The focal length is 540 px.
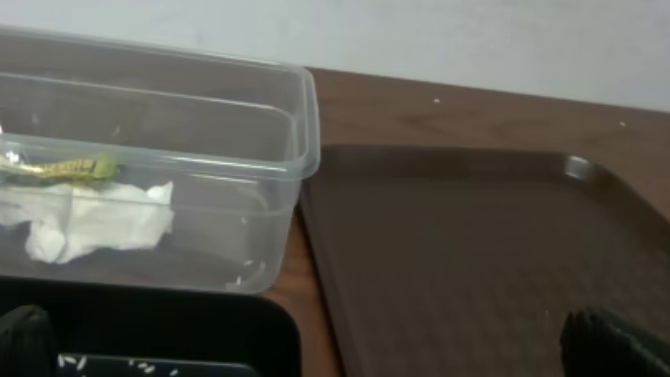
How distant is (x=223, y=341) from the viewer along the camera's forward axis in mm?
272

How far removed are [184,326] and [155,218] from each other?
56 mm

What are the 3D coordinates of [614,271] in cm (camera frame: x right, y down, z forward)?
(20.2, 5.9, 40.2)

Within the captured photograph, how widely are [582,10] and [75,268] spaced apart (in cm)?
57.3

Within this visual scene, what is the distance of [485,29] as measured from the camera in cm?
60.0

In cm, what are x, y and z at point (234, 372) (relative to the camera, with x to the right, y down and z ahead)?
(-5.0, 9.1, 27.5)

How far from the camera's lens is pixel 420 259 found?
37.3cm

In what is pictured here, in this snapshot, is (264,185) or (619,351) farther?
(264,185)

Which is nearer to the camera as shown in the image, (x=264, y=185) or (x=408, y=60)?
(x=264, y=185)

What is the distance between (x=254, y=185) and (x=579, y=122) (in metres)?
0.474

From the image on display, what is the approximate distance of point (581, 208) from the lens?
46.4 centimetres

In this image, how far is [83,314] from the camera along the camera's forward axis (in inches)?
10.20

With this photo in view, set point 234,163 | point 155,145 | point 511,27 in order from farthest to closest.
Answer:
point 511,27, point 155,145, point 234,163

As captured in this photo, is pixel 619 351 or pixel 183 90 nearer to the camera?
pixel 619 351

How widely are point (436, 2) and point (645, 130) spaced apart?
0.283 metres

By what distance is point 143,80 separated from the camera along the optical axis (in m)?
0.357

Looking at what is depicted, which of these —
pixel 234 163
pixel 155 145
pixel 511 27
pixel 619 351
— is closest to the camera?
pixel 619 351

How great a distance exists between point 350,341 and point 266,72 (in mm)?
177

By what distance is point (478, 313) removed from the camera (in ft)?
1.121

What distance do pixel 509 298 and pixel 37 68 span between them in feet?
1.134

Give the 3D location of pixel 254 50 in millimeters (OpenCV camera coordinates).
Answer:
(-90, -153, 588)

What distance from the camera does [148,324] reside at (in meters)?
0.264

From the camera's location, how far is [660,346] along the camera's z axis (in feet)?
0.259
